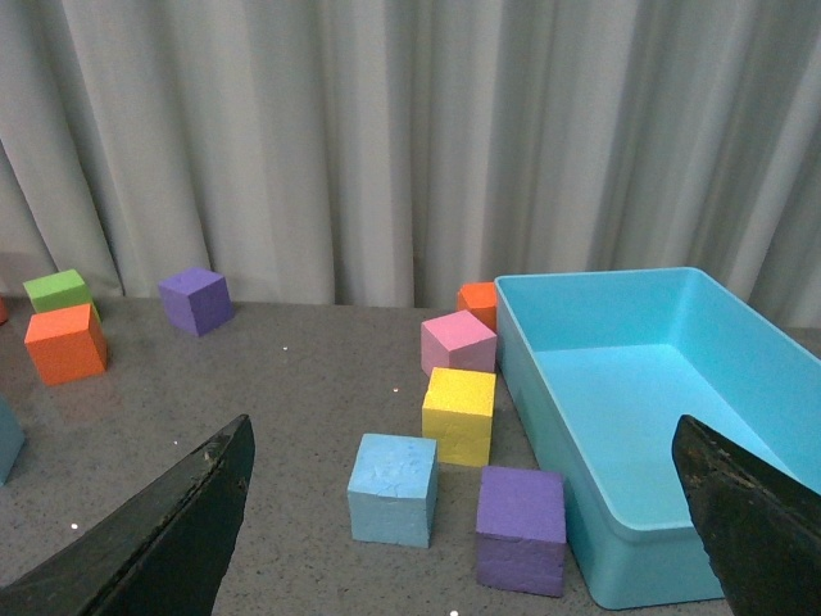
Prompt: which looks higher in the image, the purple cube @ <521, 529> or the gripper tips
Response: the gripper tips

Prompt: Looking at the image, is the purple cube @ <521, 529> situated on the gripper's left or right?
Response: right

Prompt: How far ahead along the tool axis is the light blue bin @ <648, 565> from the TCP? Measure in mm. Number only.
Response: 116

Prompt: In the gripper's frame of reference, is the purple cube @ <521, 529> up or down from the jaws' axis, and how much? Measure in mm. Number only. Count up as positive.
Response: -217

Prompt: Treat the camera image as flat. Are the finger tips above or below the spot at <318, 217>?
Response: below

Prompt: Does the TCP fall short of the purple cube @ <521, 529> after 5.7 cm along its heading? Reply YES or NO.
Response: YES

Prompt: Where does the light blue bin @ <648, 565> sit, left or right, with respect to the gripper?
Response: right

